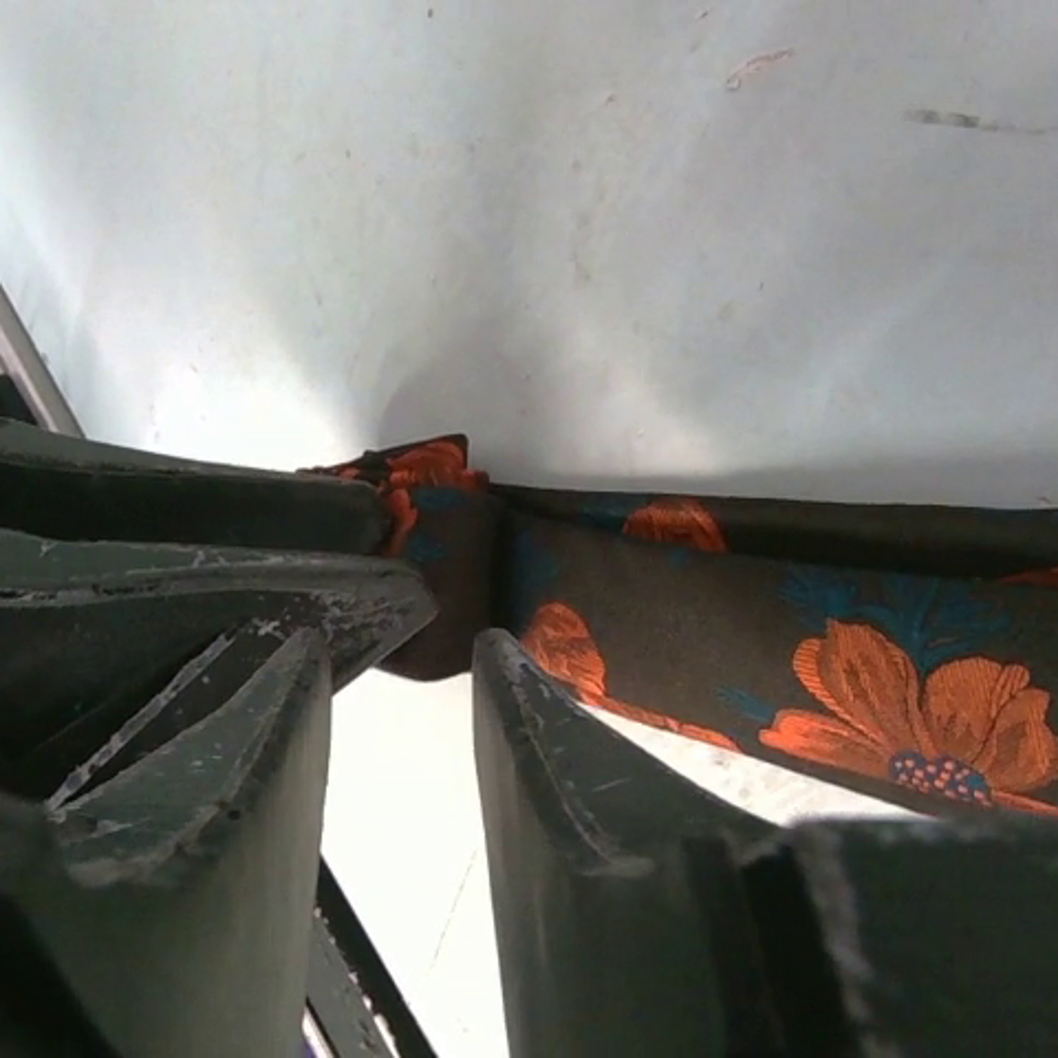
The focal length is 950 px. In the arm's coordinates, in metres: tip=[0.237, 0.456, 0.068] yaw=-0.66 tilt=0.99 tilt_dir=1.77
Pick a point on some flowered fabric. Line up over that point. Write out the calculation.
Flowered fabric: at (962, 660)
Going straight down, the gripper lands at: (584, 577)
Offset right in the image ≈ 0.066 m
Offset up in the image ≈ 0.007 m (measured parallel to the ground, though from here the point appears below the landing spot)
Image right, in the arm's axes = (cos(yaw), sin(yaw)) = (cos(-0.66), sin(-0.66)) = (0.790, -0.613)
Image up, in the arm's axes = (-sin(yaw), cos(yaw)) = (0.613, 0.790)
Move = offset right · image right + offset up · image up = 0.066 · (0.790, -0.613) + 0.007 · (0.613, 0.790) = (0.056, -0.035) m
New position = tip + move = (0.237, 0.456) + (0.056, -0.035) = (0.293, 0.421) m
Length of the move = √(0.056² + (-0.035)²) = 0.066 m
Lined up before the move (within 0.02 m)? 0.066 ≥ 0.02, so no
